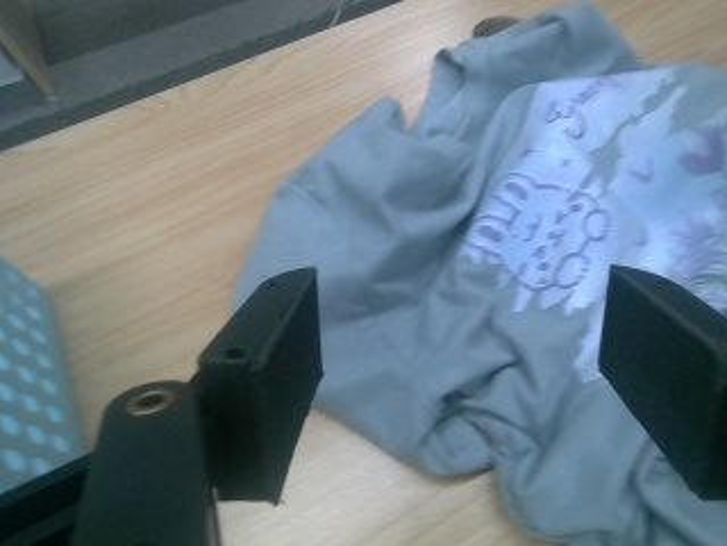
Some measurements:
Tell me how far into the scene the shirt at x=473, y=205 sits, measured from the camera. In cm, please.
It's 27.1 cm away.
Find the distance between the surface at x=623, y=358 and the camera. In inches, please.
Somewhere near 3.5 in.
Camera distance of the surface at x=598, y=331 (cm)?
The depth is 22.6 cm.
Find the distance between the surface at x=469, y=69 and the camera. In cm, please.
The surface at x=469, y=69 sits about 31.8 cm away.
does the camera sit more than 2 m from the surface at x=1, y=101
no
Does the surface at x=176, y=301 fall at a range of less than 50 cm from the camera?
yes
